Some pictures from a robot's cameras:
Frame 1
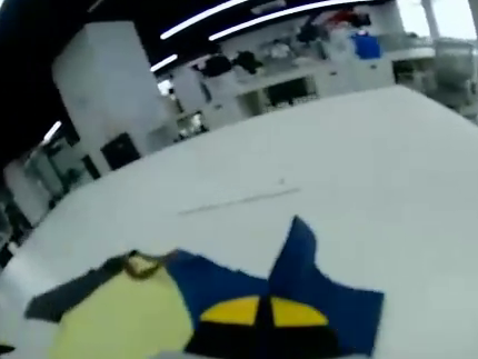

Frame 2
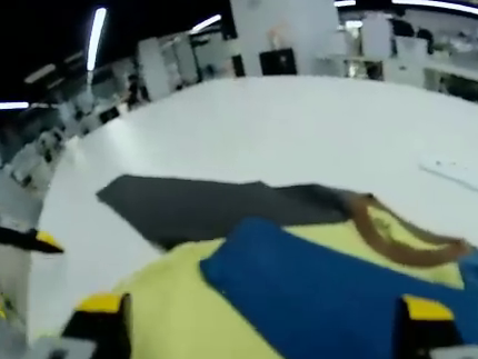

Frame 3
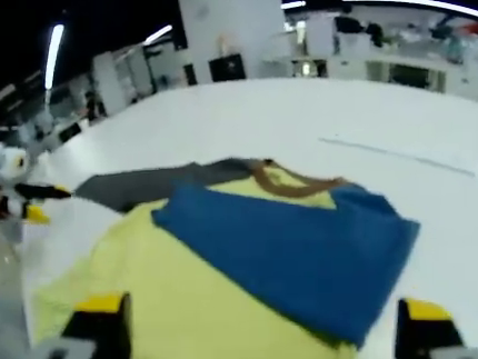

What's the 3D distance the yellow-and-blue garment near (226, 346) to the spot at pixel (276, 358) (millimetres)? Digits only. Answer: 41
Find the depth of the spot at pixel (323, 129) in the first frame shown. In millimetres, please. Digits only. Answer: 596
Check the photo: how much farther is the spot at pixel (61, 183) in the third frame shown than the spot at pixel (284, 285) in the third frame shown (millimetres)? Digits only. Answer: 389
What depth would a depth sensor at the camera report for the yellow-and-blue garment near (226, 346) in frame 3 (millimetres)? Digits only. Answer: 149
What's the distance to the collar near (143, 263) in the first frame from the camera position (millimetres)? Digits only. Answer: 373
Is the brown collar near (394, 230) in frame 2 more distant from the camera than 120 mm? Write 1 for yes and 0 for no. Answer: 1
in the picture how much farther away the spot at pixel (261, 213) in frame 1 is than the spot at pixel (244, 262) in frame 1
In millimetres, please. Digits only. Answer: 81
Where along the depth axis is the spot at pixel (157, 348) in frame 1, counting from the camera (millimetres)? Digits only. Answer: 214
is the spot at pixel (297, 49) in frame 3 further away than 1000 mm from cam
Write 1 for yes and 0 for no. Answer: 1
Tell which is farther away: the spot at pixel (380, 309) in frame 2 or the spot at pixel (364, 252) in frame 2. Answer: spot at pixel (364, 252) in frame 2
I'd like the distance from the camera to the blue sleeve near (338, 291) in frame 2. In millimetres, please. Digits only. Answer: 155
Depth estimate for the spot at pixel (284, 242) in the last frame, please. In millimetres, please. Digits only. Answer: 224
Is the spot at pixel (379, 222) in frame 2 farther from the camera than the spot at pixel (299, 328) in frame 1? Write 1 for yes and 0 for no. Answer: 1
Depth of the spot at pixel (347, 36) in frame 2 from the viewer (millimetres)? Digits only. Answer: 1958
